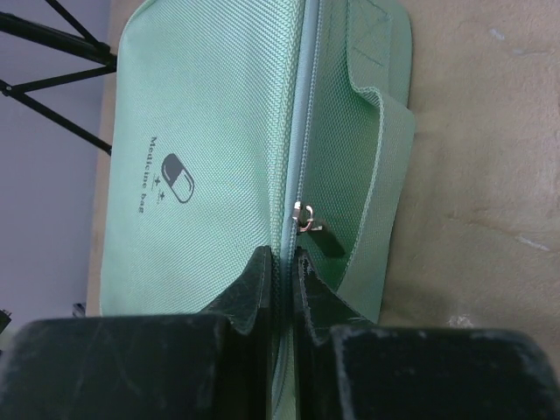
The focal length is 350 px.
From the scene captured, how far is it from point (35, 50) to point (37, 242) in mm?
351

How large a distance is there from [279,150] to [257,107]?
0.03 meters

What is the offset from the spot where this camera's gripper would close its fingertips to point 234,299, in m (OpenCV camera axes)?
(-0.012, 0.004, -0.060)

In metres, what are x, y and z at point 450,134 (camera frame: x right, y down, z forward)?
(0.083, -0.041, 0.174)

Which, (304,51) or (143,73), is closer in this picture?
(304,51)

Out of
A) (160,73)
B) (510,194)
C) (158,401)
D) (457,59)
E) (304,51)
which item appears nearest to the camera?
(158,401)

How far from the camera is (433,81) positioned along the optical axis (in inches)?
7.15

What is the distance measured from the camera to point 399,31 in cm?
17.8

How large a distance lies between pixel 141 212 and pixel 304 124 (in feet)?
0.44

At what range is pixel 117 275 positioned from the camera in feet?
0.77

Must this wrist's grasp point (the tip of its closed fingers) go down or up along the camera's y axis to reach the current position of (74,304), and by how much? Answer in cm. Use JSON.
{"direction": "down", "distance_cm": 16.3}

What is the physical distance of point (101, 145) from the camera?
506 millimetres

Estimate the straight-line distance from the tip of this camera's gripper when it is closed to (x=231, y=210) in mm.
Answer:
33

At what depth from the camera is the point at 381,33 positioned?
0.17 metres

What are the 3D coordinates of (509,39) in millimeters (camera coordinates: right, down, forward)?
(103, -81, 156)

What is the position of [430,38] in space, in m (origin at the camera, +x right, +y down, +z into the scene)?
(0.077, -0.096, 0.184)

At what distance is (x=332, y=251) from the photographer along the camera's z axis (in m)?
0.15

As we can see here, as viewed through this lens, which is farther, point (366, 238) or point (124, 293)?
point (124, 293)

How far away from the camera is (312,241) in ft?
0.48

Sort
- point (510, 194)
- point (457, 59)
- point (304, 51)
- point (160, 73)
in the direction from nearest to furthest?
1. point (304, 51)
2. point (510, 194)
3. point (457, 59)
4. point (160, 73)

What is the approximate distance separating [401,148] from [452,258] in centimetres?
6.1

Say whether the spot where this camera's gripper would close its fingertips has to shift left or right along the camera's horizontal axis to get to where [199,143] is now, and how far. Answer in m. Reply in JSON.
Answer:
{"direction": "left", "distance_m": 0.044}

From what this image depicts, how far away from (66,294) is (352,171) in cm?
72.4

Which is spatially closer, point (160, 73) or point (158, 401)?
point (158, 401)

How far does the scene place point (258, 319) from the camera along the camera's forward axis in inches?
2.88

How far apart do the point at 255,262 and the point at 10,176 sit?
0.69 m

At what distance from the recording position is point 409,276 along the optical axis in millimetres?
186
